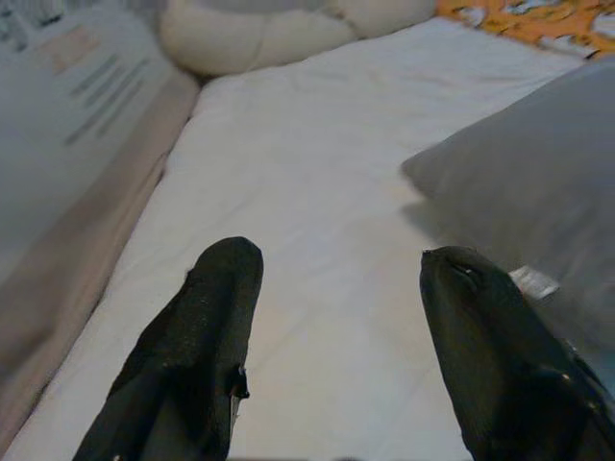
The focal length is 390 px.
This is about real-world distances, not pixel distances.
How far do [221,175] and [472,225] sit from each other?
44.1 cm

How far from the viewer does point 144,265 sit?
0.492 m

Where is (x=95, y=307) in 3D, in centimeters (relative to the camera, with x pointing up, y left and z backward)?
(-9.0, 25.5, -46.2)

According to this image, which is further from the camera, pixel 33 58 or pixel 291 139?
pixel 291 139

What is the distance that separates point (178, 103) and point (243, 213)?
0.515 meters

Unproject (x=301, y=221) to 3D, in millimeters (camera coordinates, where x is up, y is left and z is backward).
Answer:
(13, 11, -497)

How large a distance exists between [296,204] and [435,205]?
21.7 centimetres

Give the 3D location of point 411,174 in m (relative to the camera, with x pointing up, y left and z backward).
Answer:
(0.057, -0.101, -0.388)

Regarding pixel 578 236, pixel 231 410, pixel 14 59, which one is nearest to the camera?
pixel 231 410

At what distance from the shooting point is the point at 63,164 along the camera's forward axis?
1.709 feet

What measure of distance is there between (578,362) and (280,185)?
53.3cm

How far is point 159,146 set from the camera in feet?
2.481

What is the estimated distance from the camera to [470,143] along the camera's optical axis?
1.125 feet

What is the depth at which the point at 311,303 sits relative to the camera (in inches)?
15.16

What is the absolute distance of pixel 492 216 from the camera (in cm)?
29.2

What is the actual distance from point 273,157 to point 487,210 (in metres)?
0.424

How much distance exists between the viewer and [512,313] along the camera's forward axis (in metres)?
0.067

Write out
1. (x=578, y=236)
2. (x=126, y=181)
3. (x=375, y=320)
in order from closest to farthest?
1. (x=578, y=236)
2. (x=375, y=320)
3. (x=126, y=181)

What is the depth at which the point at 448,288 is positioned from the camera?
0.084m

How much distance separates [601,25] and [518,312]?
3.306 feet

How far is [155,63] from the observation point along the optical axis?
2.941ft

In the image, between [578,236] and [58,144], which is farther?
[58,144]

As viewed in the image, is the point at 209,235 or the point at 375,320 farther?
the point at 209,235
